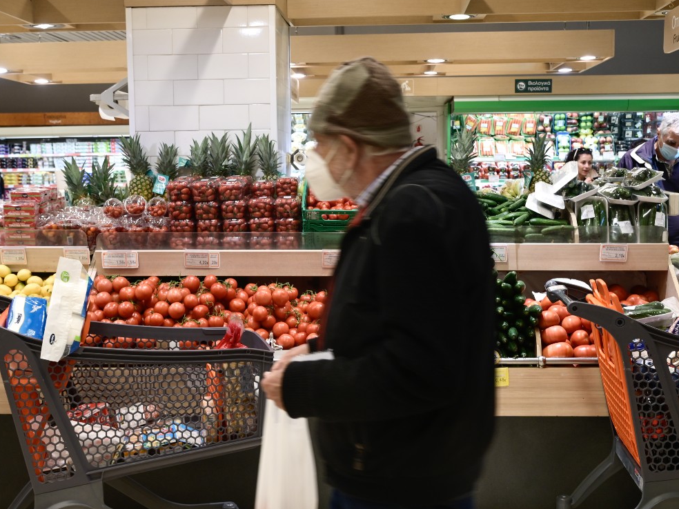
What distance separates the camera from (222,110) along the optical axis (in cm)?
515

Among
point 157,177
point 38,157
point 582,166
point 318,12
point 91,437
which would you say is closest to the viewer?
point 91,437

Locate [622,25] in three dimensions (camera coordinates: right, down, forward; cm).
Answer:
(428, -347, 1104)

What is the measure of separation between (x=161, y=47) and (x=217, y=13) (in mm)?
460

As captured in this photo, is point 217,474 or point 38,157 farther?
point 38,157

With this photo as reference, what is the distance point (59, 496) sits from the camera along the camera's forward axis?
2.24 m

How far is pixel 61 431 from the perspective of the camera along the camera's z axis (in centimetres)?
220

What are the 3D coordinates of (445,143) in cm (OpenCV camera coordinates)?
(147, -155, 1009)

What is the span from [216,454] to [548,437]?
1448mm

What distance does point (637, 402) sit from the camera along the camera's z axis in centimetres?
234

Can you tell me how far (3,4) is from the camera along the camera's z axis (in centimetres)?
527

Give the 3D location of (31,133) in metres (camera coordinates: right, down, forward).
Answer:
(-5.34, -2.10, 12.48)

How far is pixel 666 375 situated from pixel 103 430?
1.78 metres

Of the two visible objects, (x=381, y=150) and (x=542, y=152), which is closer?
(x=381, y=150)

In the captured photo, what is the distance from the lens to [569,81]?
9336 millimetres

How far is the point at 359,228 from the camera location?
135 centimetres

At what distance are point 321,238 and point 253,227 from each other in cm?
70

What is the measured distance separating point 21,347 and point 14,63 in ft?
22.1

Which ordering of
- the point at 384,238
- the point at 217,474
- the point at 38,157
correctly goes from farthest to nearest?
the point at 38,157
the point at 217,474
the point at 384,238

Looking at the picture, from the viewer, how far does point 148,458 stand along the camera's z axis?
7.53 ft

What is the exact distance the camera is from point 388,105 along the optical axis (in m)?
1.35

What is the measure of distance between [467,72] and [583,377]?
6.85 metres
